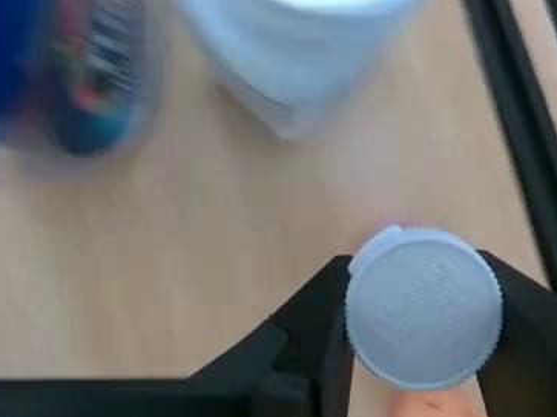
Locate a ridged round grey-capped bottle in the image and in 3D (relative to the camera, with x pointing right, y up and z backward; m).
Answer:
(422,310), at (0.024, -0.017, -0.081)

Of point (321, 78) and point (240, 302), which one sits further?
point (240, 302)

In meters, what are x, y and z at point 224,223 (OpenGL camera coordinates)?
(-0.015, -0.004, -0.155)

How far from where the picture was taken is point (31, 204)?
0.510ft

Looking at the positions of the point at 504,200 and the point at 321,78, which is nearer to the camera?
the point at 321,78

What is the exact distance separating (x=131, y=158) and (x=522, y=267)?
0.13 metres

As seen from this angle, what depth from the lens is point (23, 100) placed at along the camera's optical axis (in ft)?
0.29

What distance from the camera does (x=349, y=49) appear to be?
84 millimetres

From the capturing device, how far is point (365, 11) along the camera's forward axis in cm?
7.0

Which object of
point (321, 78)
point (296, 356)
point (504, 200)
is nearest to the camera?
point (296, 356)

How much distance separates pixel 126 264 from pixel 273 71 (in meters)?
0.09

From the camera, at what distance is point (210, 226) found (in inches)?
6.09

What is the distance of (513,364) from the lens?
7.3 cm

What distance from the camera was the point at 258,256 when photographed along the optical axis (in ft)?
0.51

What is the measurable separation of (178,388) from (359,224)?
0.398 feet

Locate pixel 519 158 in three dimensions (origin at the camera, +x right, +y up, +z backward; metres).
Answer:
(0.085, 0.018, -0.165)

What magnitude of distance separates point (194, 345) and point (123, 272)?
0.099 feet

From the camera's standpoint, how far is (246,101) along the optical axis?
5.36 inches
